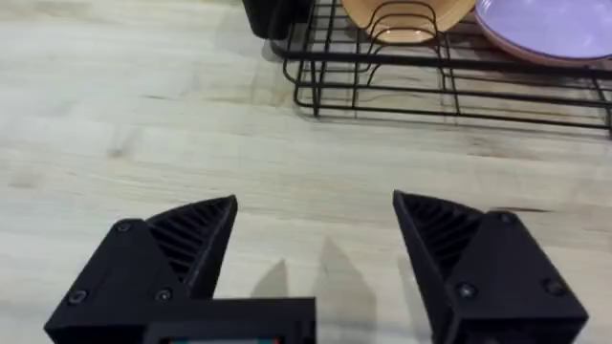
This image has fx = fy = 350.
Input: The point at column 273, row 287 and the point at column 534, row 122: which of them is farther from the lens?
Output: point at column 534, row 122
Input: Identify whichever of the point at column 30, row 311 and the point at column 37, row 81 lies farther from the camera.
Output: point at column 37, row 81
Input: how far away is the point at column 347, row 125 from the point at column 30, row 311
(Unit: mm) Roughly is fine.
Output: 332
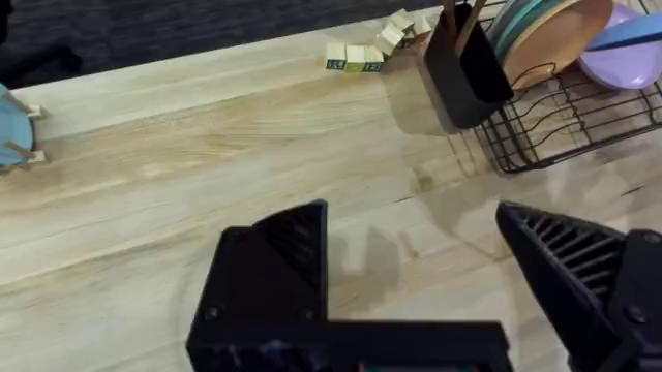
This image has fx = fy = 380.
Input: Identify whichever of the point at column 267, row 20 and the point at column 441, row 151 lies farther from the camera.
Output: point at column 267, row 20
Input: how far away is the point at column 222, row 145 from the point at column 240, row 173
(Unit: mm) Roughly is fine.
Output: 52
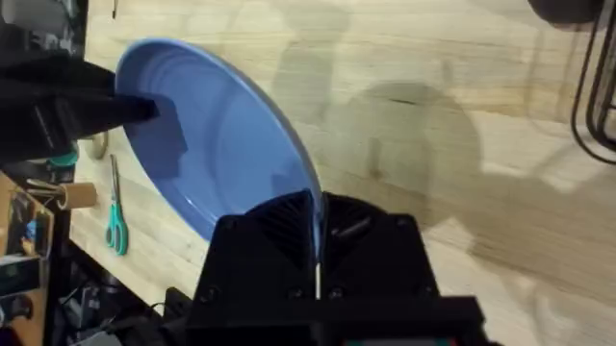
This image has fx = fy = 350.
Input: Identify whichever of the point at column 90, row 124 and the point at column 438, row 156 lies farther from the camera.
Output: point at column 438, row 156
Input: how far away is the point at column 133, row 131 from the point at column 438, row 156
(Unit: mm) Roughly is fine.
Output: 279
